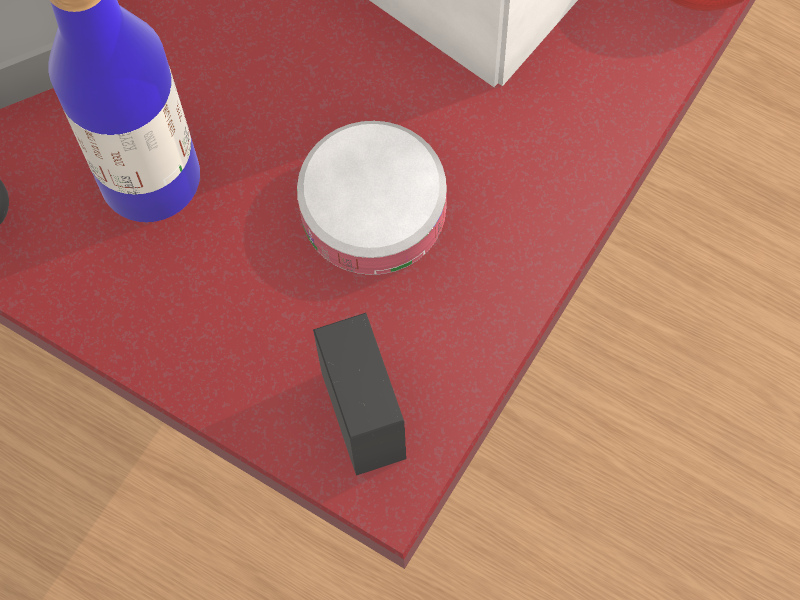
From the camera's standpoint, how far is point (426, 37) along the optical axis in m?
0.999

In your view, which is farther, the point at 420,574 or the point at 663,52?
the point at 420,574

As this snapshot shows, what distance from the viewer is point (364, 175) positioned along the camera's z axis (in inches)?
36.71

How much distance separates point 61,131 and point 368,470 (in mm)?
281

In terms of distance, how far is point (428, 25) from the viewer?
983mm

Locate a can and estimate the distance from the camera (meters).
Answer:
[372,197], 0.928 meters

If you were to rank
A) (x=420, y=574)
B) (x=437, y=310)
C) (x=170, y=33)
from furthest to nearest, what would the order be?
1. (x=420, y=574)
2. (x=170, y=33)
3. (x=437, y=310)

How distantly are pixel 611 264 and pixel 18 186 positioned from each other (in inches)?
33.02

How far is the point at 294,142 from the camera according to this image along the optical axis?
3.213 feet

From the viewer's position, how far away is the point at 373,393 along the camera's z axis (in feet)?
2.771

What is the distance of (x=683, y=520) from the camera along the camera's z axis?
62.59 inches

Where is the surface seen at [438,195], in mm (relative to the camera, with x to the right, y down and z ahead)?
(22, -59, 927)

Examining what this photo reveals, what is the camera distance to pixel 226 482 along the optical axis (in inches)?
63.42

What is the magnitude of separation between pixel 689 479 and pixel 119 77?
3.073 ft

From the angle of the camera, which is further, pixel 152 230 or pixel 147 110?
pixel 152 230

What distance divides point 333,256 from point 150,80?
16.0 cm

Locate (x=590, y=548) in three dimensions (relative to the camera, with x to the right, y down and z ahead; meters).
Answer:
(0.183, 0.239, 1.582)

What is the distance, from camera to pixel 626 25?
3.291ft
